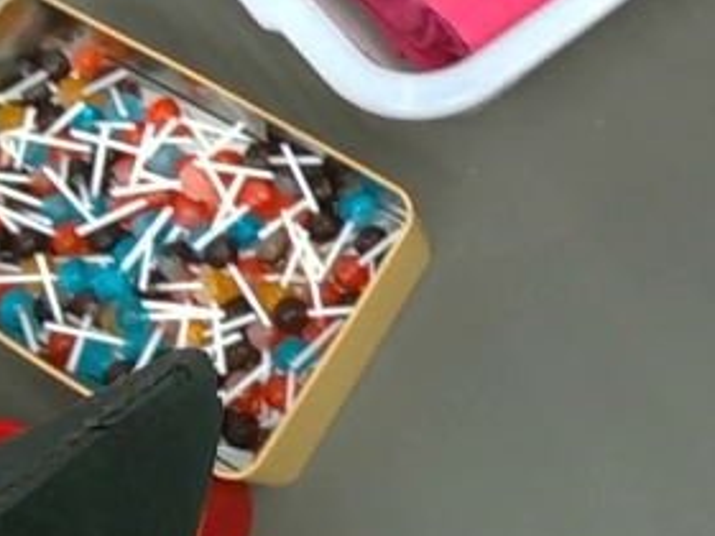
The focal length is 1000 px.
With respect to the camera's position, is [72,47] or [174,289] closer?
[174,289]

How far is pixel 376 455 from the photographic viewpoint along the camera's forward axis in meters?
0.380

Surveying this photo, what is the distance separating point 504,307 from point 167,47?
18.8cm

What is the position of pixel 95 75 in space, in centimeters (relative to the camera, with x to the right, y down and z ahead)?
(-10.7, -8.0, 42.8)

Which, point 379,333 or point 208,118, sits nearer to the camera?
point 379,333

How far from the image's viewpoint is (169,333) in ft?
1.287

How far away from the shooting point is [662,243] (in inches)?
14.87

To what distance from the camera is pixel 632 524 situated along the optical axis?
353 mm

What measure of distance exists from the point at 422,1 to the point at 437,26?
0.019 metres

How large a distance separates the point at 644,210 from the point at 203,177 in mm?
173

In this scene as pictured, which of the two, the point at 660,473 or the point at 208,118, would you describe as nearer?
the point at 660,473

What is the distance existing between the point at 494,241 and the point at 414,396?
0.068m

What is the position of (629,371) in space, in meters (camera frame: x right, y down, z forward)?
(0.103, 0.039, 0.368)

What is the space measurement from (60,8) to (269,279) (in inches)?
5.32

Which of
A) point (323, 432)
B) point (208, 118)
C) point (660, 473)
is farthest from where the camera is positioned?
point (208, 118)

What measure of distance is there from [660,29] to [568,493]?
193mm

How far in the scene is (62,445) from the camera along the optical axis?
110mm

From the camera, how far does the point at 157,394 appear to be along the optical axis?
0.427 ft

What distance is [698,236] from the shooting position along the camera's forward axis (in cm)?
37.5

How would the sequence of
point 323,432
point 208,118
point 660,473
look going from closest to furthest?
point 660,473 < point 323,432 < point 208,118

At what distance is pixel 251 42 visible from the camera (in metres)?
0.438

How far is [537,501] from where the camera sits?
363 mm

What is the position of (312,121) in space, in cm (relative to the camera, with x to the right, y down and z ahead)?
(-1.8, -6.1, 42.1)
